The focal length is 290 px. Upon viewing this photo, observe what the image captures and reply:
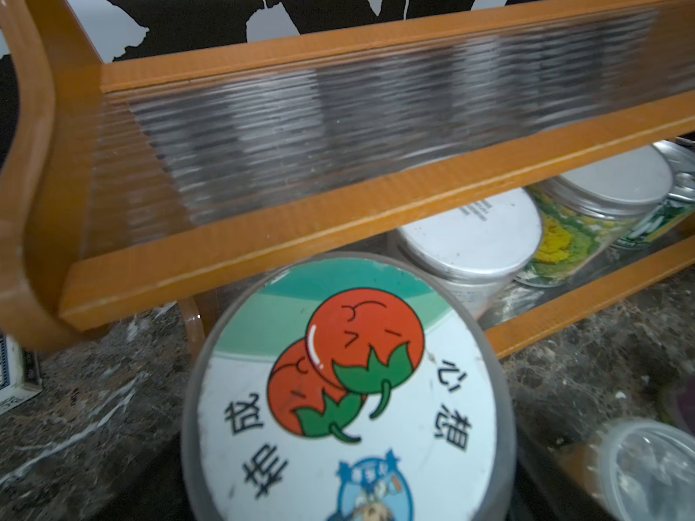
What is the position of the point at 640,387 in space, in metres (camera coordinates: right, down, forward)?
(0.226, 0.091, 0.221)

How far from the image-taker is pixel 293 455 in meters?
0.060

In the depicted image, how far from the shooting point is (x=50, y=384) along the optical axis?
224 millimetres

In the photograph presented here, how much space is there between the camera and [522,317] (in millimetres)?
230

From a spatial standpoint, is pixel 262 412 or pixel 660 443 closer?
pixel 262 412

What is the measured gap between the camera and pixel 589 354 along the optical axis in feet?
0.769

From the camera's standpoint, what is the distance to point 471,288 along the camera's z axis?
14.5 cm

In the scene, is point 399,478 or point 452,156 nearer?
point 399,478

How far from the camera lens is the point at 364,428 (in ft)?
0.206

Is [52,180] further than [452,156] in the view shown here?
No

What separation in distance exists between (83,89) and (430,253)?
16.8cm

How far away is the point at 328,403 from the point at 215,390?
0.025 metres

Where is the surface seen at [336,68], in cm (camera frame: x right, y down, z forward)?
(-0.6, -10.3, 16.5)

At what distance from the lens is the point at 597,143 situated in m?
0.123

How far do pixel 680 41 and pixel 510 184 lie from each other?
0.214 meters

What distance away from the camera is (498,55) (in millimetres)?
177

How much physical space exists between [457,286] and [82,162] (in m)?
0.163
